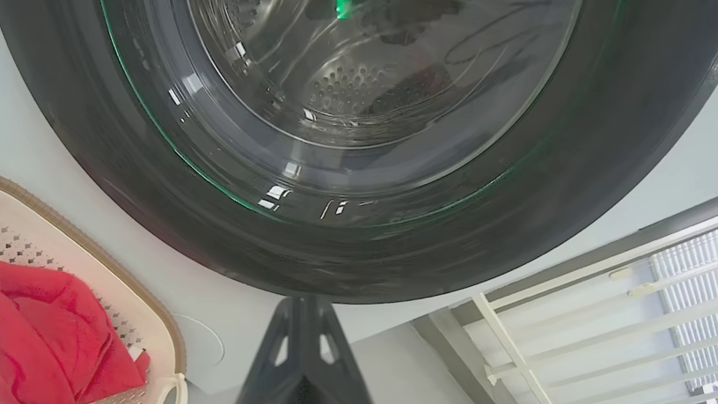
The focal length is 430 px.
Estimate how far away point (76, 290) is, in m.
0.44
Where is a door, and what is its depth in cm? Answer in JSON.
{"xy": [620, 159], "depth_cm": 31.3}
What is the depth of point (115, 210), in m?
0.44
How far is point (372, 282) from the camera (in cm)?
40.9
